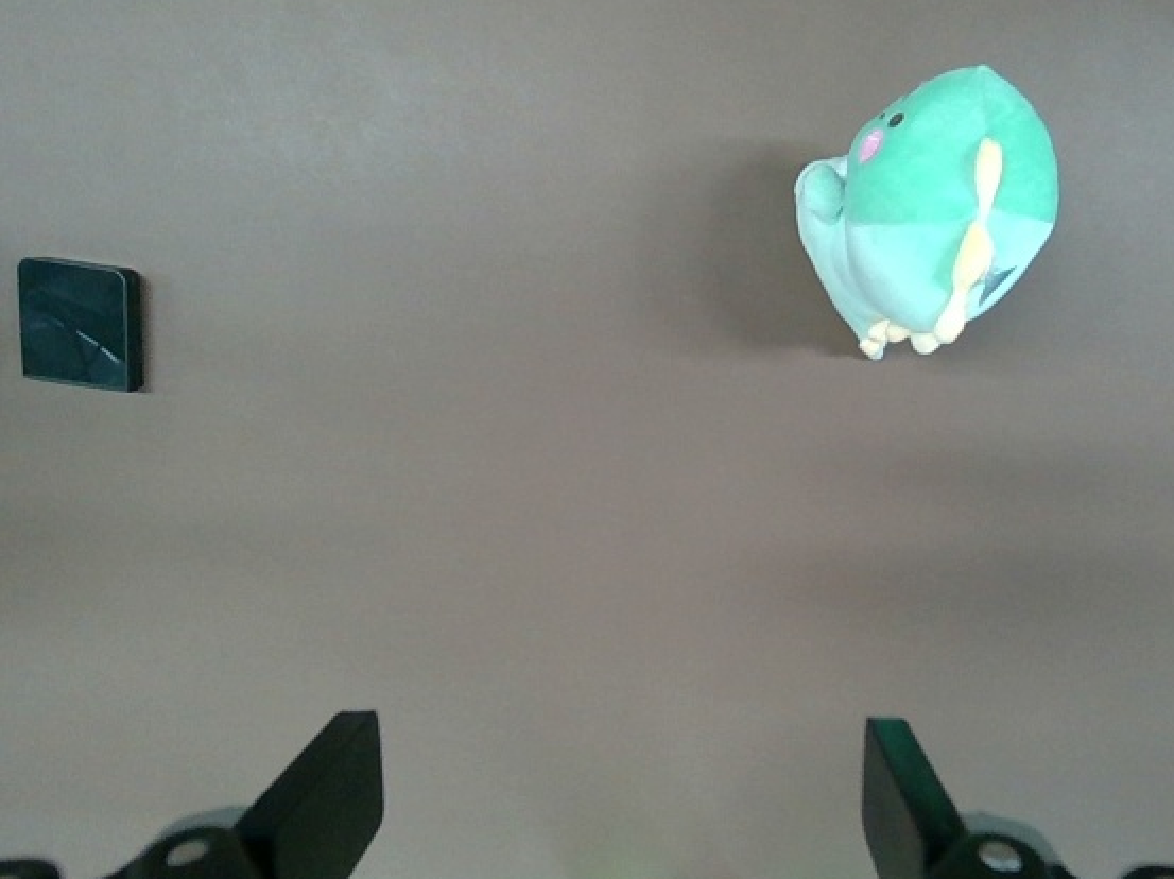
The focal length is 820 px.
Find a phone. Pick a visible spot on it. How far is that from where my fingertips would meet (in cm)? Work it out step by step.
Where the fingertips would meet: pixel (630, 737), depth ≈ 16.4 cm
Phone: pixel (83, 321), depth ≈ 55.7 cm
Ahead = object depth - fingertip depth = 55.7 - 16.4 = 39.3 cm
Right of the fingertips ≈ -40.1 cm
Down from the fingertips ≈ -14.0 cm
Distance = √(ahead² + right² + down²) = √(39.3² + (-40.1)² + (-14.0)²) = 57.9 cm
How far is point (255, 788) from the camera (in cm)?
65.2
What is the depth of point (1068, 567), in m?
0.607
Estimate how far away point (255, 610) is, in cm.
61.8
